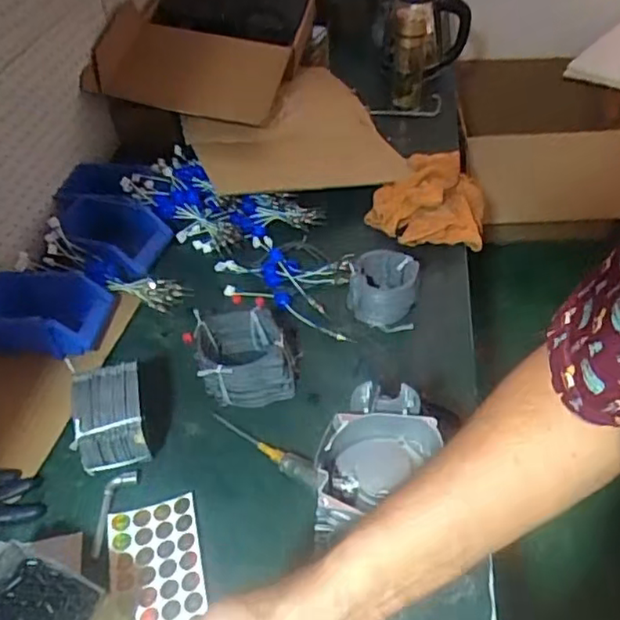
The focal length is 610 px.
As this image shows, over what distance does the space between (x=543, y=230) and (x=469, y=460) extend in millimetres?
1875

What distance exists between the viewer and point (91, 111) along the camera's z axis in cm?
111.9

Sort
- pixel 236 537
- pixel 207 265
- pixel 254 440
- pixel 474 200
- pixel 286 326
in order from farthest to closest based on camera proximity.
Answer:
pixel 474 200, pixel 207 265, pixel 286 326, pixel 254 440, pixel 236 537

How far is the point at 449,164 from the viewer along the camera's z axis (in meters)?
1.239

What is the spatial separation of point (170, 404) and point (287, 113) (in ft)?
2.253

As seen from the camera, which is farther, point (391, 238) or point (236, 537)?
point (391, 238)

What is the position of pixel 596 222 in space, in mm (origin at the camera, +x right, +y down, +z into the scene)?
(955, -291, 2044)

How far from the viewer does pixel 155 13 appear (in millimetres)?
1262

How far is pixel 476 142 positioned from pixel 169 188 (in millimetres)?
1244

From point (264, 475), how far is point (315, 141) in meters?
0.741

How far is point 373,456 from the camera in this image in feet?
1.951

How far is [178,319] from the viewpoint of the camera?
0.976 metres

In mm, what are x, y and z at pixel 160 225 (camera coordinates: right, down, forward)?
(-270, -154, 1107)

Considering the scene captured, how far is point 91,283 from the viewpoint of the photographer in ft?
3.066

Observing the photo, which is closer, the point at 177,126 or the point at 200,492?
the point at 200,492

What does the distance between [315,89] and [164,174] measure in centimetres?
48.4

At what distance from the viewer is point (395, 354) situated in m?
0.943

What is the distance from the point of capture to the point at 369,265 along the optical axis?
3.245ft

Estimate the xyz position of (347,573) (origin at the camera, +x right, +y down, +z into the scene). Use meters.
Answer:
(0.023, 0.160, 0.371)

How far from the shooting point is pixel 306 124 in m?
1.273

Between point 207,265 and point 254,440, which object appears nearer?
point 254,440

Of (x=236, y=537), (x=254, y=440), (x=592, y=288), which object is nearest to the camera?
(x=592, y=288)

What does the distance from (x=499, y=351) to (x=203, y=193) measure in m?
1.332
